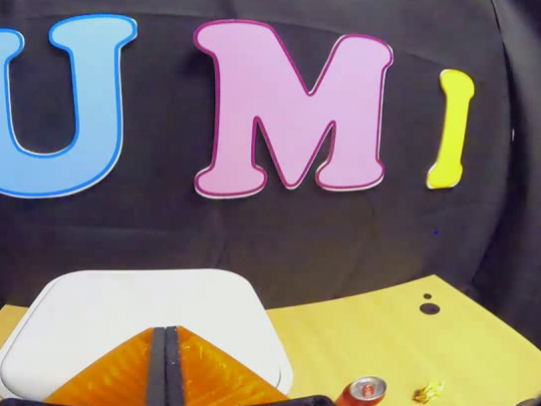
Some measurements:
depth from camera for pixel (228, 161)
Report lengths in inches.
19.4 inches
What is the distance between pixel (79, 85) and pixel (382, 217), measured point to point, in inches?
24.9 inches
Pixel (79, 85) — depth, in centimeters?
36.1 centimeters
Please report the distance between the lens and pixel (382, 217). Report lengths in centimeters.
66.0 centimeters
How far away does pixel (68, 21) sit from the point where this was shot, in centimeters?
31.3 centimeters
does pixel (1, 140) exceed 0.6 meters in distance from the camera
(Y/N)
N
